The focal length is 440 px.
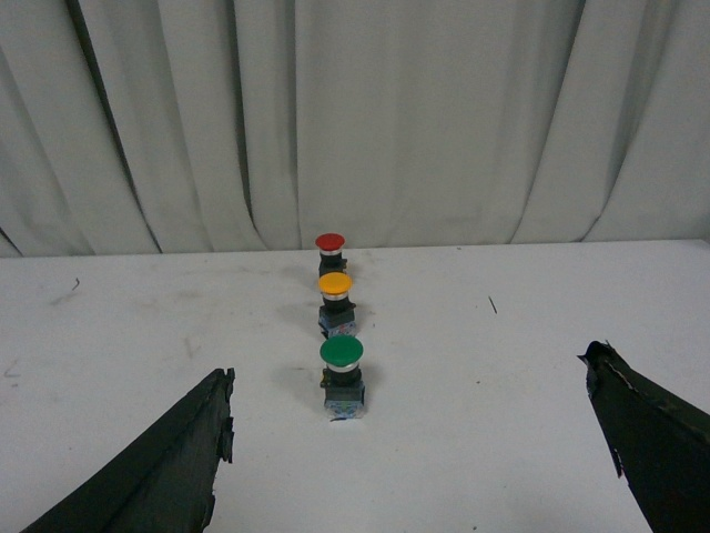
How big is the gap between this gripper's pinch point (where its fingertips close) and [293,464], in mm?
314

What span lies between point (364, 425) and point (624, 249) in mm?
520

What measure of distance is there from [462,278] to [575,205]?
8.10 inches

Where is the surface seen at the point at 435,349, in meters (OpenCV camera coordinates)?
(0.089, 0.087, 0.496)

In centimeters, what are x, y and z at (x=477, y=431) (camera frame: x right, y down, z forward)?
(11.0, 14.4, 39.8)

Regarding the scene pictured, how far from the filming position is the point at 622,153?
0.606m

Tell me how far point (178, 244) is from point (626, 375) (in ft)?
2.282

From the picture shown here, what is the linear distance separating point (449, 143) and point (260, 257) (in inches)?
12.91

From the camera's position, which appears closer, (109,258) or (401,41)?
(401,41)

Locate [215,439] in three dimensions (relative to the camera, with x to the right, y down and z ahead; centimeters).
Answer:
(-2.9, 3.5, 9.1)

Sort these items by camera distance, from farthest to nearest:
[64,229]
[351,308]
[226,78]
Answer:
1. [64,229]
2. [226,78]
3. [351,308]

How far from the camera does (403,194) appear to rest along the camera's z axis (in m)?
0.638

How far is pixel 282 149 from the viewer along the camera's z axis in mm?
596

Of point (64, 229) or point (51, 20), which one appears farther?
point (64, 229)

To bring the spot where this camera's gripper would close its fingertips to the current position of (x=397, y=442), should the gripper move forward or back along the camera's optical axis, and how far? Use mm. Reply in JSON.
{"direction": "forward", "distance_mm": 290}

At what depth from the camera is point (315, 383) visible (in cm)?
45.5

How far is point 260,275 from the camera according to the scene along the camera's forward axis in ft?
2.102

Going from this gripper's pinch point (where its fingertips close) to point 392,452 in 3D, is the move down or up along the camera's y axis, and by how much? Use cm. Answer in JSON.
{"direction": "down", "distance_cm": 13.4}

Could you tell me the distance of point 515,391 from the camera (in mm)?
439

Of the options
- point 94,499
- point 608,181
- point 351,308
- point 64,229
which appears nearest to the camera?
point 94,499

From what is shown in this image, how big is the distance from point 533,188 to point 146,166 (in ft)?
1.776

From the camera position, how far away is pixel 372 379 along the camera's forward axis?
0.459 m

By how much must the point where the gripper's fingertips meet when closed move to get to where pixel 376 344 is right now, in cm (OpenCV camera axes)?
(1.6, 6.1, 40.6)

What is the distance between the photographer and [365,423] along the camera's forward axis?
409 mm

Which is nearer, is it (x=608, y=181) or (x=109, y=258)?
(x=608, y=181)

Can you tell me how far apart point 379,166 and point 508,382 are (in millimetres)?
328

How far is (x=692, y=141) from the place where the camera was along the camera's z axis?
1.929 feet
